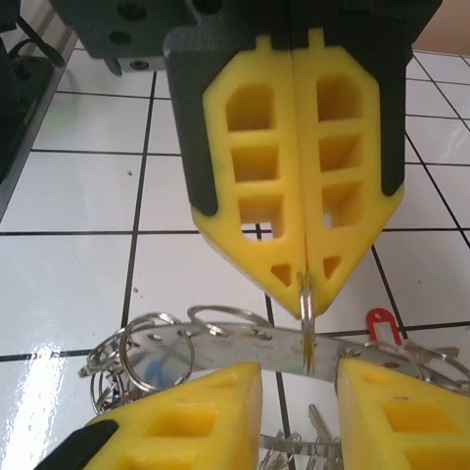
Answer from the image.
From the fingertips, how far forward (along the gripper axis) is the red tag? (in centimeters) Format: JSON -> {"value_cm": 17.3}
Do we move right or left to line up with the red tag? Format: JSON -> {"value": "right"}
